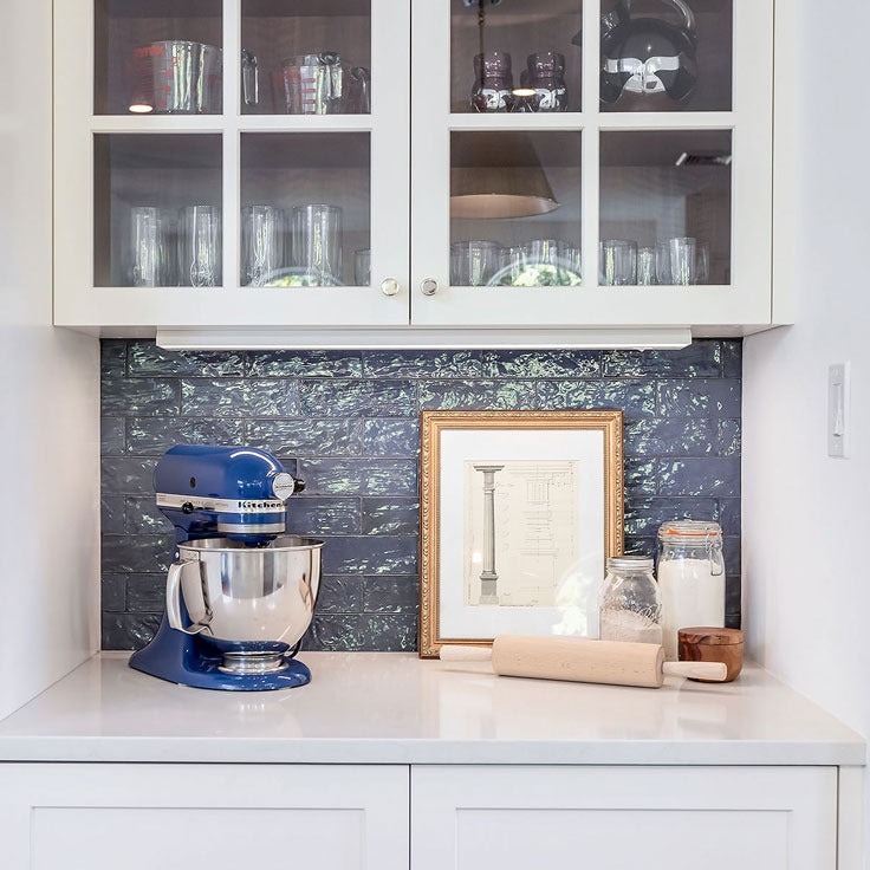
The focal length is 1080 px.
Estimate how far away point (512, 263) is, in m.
1.766
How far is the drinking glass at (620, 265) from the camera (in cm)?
176.5
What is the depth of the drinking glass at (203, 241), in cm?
177.2
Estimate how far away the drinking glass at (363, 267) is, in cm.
176.4
